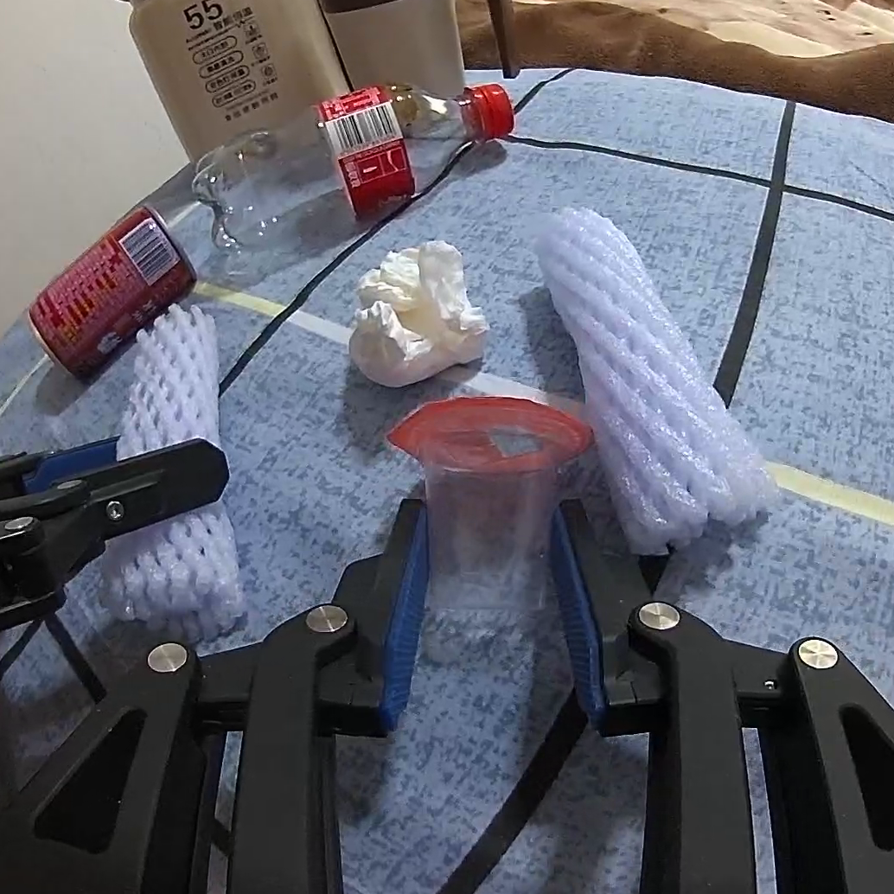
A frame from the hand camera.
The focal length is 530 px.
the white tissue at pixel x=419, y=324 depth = 0.150 m
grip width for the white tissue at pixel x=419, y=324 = 0.037 m
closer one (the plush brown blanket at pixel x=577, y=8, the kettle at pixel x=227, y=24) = the kettle
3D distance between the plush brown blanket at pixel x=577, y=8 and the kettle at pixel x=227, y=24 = 0.423 m
